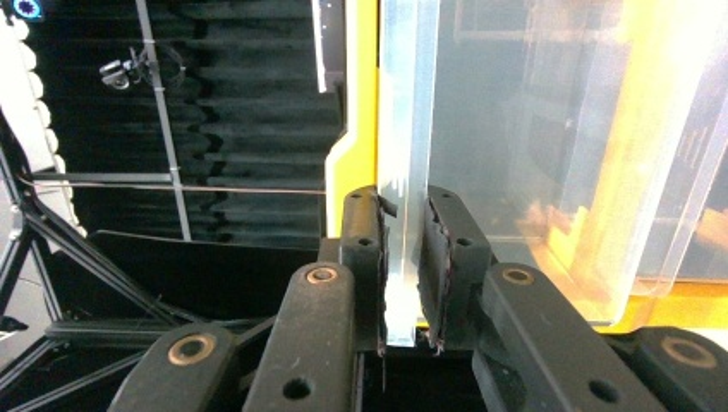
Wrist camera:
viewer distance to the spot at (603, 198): 116 millimeters
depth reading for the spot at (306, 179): 2109 millimeters
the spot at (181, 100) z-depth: 1991 millimeters
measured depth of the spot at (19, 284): 1186 millimeters
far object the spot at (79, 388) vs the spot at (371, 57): the spot at (79, 388)
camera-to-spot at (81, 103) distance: 2022 millimeters
